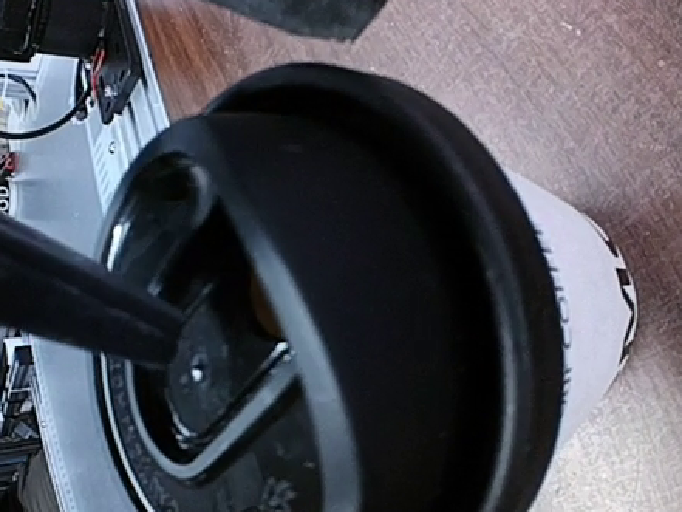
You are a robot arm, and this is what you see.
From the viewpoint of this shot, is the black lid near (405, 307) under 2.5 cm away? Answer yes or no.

no

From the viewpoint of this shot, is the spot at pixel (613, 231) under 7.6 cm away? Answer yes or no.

no

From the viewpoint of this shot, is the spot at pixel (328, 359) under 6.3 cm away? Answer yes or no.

yes

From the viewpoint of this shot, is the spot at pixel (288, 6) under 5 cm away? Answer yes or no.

no

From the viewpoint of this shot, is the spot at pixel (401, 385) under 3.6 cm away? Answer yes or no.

no

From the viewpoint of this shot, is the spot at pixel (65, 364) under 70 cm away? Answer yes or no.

yes

